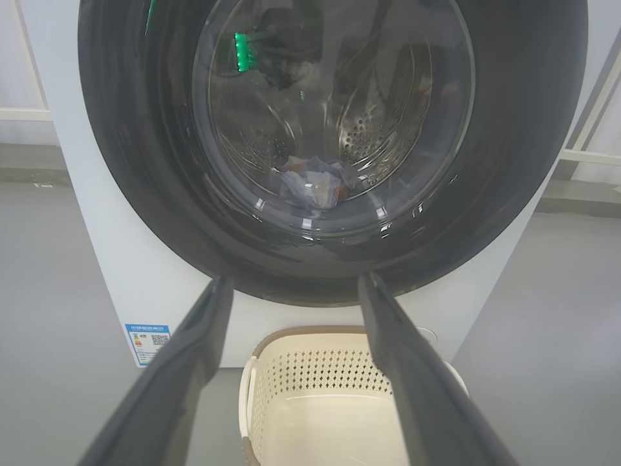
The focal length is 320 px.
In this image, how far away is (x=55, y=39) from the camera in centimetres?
29.8

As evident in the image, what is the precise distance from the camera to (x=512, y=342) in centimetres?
71.0

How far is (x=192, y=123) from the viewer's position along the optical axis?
1.137ft

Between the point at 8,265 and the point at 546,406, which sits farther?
the point at 8,265

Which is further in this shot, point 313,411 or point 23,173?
point 23,173

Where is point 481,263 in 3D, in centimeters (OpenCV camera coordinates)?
(26.3, 4.7, 47.7)

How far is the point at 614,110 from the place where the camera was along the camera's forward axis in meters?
1.294

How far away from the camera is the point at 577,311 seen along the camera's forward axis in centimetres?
81.8

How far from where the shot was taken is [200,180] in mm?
361

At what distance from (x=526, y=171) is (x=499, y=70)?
0.373 feet

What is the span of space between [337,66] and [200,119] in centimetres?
16.0

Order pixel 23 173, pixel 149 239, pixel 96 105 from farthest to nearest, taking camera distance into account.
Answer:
1. pixel 23 173
2. pixel 149 239
3. pixel 96 105

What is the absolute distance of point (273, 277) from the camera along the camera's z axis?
1.361ft

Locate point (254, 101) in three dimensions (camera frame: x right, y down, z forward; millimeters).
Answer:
(-61, -146, 355)

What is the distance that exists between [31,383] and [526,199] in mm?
823

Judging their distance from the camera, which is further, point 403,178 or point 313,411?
point 313,411

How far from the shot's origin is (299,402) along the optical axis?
0.549 m

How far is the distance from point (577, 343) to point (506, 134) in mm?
681

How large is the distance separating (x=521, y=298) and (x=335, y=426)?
650 millimetres

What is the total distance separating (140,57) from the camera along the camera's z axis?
0.290 meters

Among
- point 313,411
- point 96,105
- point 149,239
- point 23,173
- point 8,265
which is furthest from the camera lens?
point 23,173

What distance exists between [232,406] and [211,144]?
43.4cm

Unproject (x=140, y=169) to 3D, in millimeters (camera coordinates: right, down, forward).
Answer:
(-180, -68, 333)
